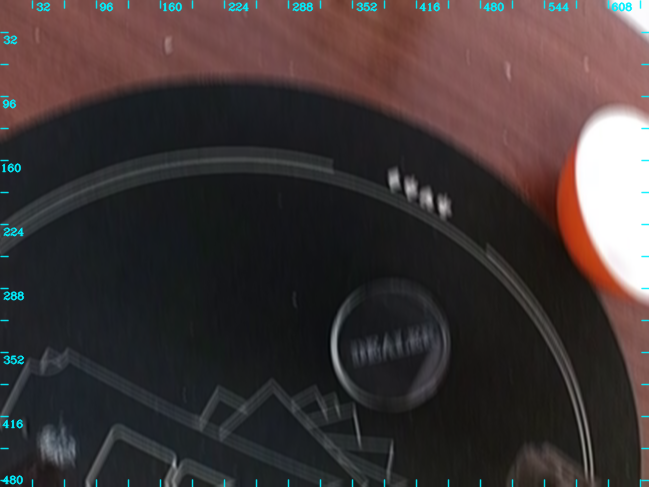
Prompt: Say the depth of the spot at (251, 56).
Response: approx. 288 mm

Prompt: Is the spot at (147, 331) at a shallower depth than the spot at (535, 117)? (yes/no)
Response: yes

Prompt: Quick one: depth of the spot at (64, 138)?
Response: approx. 246 mm

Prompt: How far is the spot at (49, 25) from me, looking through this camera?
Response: approx. 260 mm

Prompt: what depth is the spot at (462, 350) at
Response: approx. 275 mm

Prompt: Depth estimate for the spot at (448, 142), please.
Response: approx. 305 mm

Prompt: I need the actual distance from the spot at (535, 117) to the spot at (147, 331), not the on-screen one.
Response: approx. 276 mm

